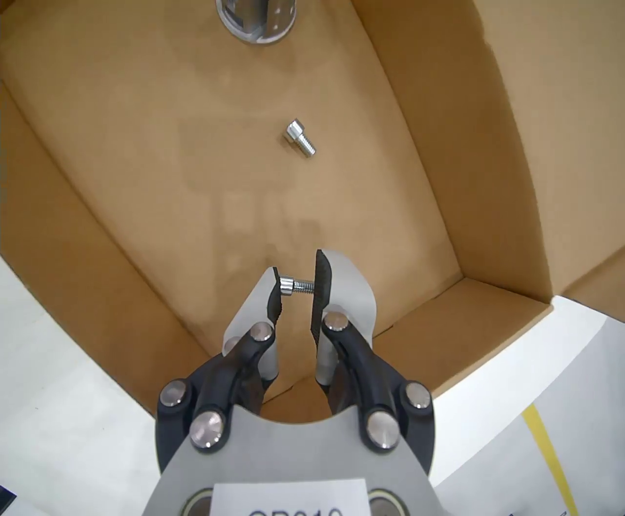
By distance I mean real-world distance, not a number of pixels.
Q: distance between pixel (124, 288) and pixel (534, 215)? 0.237m
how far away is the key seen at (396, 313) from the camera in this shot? no key visible
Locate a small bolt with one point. (289, 285)
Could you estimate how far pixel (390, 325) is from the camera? 0.195m
